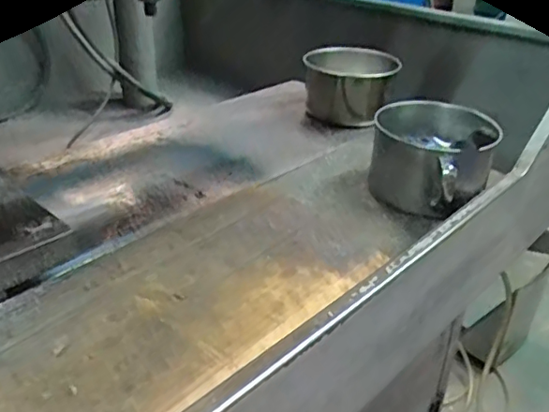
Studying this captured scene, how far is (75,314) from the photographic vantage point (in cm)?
44.0

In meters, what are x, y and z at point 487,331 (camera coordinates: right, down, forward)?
(0.554, 0.327, 1.507)

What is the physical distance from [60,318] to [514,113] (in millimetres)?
600

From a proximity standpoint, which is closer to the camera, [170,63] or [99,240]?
[99,240]

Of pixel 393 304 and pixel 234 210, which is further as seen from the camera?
pixel 234 210

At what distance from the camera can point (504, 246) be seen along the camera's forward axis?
36.72 inches

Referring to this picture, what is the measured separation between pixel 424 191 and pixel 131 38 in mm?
779

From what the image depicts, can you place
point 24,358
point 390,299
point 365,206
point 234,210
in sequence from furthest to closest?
point 365,206, point 234,210, point 390,299, point 24,358

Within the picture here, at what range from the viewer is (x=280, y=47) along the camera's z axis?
1.315 m

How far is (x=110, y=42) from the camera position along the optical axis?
1145 mm

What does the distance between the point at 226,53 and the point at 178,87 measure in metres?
0.200

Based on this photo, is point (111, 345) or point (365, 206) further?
point (365, 206)

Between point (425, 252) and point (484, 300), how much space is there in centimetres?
103.1

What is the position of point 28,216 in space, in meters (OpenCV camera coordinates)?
(-0.209, 0.009, 0.493)

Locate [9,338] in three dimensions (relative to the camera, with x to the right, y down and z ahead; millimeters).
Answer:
(-191, 96, 419)

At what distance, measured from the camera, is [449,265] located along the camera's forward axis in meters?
0.559

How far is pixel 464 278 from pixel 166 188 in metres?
0.347

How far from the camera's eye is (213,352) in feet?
1.371

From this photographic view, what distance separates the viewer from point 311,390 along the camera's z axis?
1.446ft

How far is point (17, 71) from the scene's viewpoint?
116.7 cm

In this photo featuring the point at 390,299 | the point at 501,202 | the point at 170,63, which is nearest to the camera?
the point at 390,299

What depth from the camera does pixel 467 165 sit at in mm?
586

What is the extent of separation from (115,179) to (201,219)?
0.187 metres
